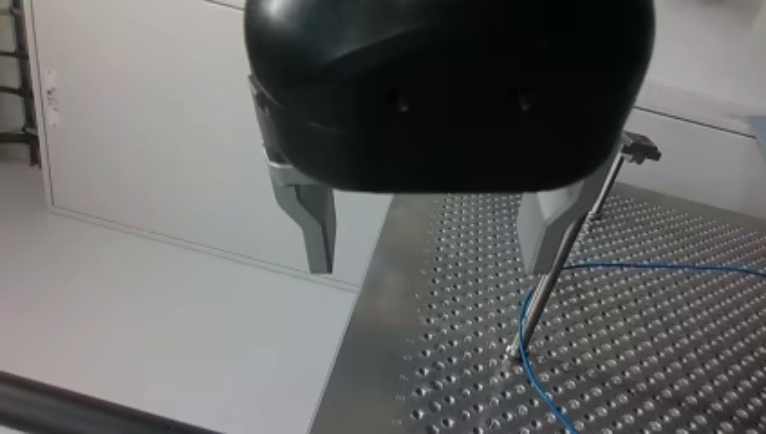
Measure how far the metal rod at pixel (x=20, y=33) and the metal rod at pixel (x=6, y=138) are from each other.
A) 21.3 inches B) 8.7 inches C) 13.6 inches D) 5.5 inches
C) 13.6 inches
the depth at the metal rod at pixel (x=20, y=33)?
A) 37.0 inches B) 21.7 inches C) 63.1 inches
C) 63.1 inches
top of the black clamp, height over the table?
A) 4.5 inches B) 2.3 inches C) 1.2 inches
A) 4.5 inches
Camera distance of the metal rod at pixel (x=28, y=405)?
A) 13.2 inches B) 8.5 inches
A) 13.2 inches
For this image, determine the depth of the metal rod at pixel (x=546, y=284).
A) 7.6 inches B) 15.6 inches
B) 15.6 inches
